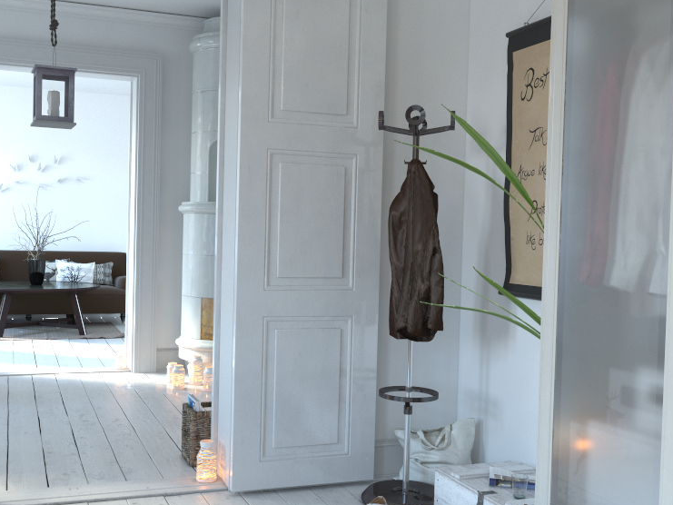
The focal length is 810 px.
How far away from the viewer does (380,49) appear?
11.8 feet

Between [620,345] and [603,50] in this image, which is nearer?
[620,345]

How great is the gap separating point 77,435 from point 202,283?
1.86m

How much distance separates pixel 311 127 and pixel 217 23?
2.92m

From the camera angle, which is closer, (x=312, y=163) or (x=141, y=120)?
(x=312, y=163)

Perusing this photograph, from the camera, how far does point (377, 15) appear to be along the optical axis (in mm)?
3597

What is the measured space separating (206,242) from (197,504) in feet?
9.49

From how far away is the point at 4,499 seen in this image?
3.23m

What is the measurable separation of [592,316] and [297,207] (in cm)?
192

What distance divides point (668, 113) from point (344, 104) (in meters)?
1.95

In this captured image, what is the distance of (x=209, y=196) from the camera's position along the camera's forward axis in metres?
6.02

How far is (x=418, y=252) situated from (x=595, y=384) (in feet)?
5.43

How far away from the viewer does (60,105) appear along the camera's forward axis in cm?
446

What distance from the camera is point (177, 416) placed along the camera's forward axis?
15.9 ft

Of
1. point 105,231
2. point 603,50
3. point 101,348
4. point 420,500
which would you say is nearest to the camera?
point 420,500

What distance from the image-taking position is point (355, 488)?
3.60 metres

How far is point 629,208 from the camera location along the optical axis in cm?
428

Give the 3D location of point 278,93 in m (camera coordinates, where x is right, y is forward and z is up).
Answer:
(-0.25, 3.44, 0.68)

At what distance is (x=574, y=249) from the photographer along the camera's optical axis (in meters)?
4.62

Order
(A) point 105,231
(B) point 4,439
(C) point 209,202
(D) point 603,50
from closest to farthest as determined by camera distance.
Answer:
1. (B) point 4,439
2. (D) point 603,50
3. (C) point 209,202
4. (A) point 105,231

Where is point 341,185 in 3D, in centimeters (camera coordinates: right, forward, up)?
(2, 356, 29)

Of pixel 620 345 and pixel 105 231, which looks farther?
pixel 105 231

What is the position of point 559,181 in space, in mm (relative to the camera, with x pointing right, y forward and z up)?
(561, 2063, 180)
